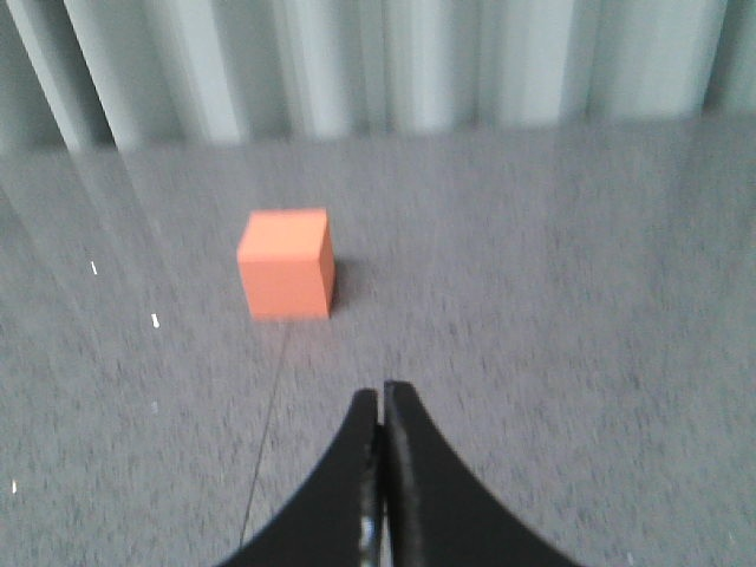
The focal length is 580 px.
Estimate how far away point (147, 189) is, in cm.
64.6
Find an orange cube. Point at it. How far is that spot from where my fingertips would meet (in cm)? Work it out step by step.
Where the fingertips would meet: pixel (389, 429), depth ≈ 11.7 cm
Orange cube: pixel (285, 254), depth ≈ 42.1 cm
Forward = object depth − fingertip depth = 42.1 − 11.7 = 30.4 cm
Right of the fingertips ≈ -6.7 cm
Down from the fingertips ≈ -4.3 cm
Straight-line distance = √(forward² + right² + down²) = √(30.4² + (-6.7)² + (-4.3)²) = 31.4 cm
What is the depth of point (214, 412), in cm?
38.6
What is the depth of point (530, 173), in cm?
60.8
